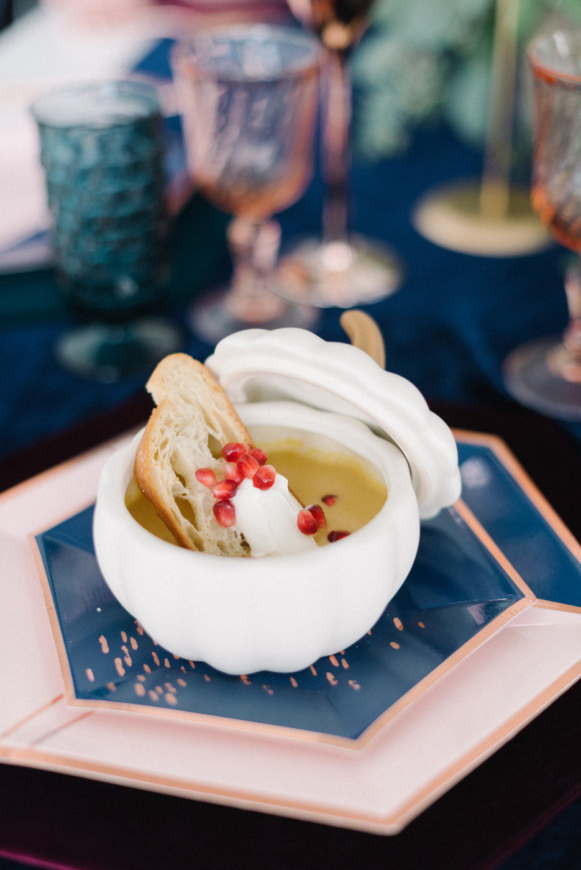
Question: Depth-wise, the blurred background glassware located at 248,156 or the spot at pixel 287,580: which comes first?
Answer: Should be the spot at pixel 287,580.

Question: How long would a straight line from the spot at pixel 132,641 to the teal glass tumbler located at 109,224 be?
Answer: I get 26.3 centimetres.

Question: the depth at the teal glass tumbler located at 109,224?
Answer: 63.3 centimetres, roughly.

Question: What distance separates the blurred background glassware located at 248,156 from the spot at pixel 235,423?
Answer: roughly 26.6 centimetres

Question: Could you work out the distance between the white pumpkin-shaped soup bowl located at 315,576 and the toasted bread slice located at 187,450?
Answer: Looks like 7.9 centimetres.

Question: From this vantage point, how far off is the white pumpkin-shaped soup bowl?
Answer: About 41.4 centimetres.

